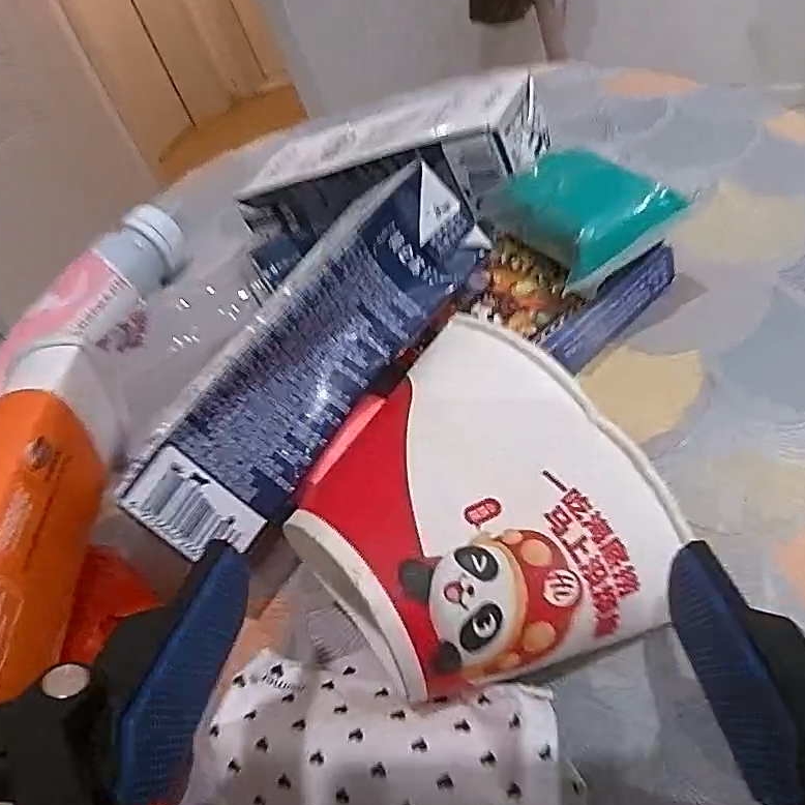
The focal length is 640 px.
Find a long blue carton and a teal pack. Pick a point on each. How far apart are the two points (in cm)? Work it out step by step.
Long blue carton: pixel (310, 371), depth ≈ 16.7 cm
Teal pack: pixel (590, 206), depth ≈ 18.0 cm
Gap across the image ≈ 9.2 cm
Depth gap = 18.0 − 16.7 = 1.3 cm
Total distance = √(gap across the image² + depth gap²) = √(9.2² + 1.3²) = 9.3 cm
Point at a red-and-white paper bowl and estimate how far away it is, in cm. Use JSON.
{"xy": [517, 506], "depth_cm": 12.4}
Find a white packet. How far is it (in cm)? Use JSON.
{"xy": [393, 796], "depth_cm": 11.4}
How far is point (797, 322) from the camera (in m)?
0.184
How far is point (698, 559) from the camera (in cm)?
10.4
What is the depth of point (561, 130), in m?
0.294
